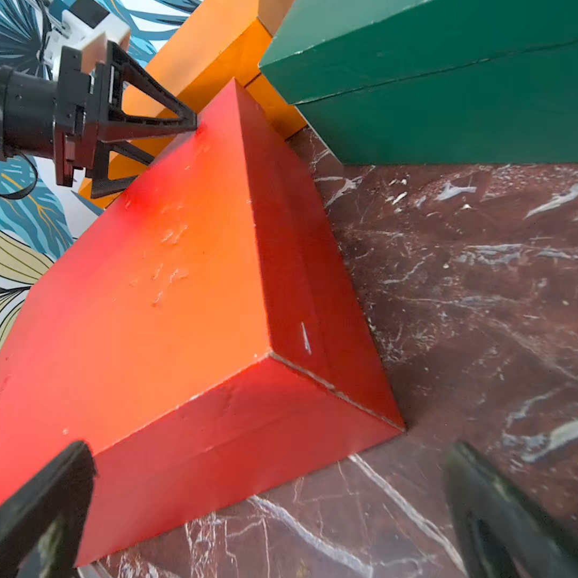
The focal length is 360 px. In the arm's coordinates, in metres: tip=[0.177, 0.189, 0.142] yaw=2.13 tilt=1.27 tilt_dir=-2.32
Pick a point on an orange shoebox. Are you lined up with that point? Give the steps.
Orange shoebox: pixel (190, 351)
Where the gripper would land, going straight down: (446, 519)
Error right in the picture ~ -0.052 m
Error up in the picture ~ 0.049 m
Picture right, in the arm's axes = (cos(yaw), sin(yaw)) = (cos(2.13), sin(2.13)) = (-0.531, 0.848)
Picture up, in the arm's axes = (-sin(yaw), cos(yaw)) = (-0.848, -0.531)
Move = error right * picture right + error up * picture up = -0.052 * (-0.531, 0.848) + 0.049 * (-0.848, -0.531) = (-0.014, -0.070) m
Target = tip + move = (0.177, 0.189) + (-0.014, -0.070) = (0.163, 0.119) m
Distance to move = sqrt((-0.014)**2 + (-0.070)**2) = 0.071 m
Lined up (within 0.02 m)? 0.071 >= 0.02, so no
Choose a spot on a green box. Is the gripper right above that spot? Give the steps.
Green box: pixel (450, 51)
Where the gripper would land, going straight down: (446, 519)
Error right in the picture ~ 0.088 m
Error up in the picture ~ 0.165 m
Picture right, in the arm's axes = (cos(yaw), sin(yaw)) = (cos(2.13), sin(2.13)) = (-0.531, 0.848)
Picture up, in the arm's axes = (-sin(yaw), cos(yaw)) = (-0.848, -0.531)
Move = error right * picture right + error up * picture up = 0.088 * (-0.531, 0.848) + 0.165 * (-0.848, -0.531) = (-0.187, -0.013) m
Target = tip + move = (0.177, 0.189) + (-0.187, -0.013) = (-0.010, 0.176) m
Distance to move = sqrt((-0.187)**2 + (-0.013)**2) = 0.187 m
Lined up (within 0.02 m)? 0.187 >= 0.02, so no
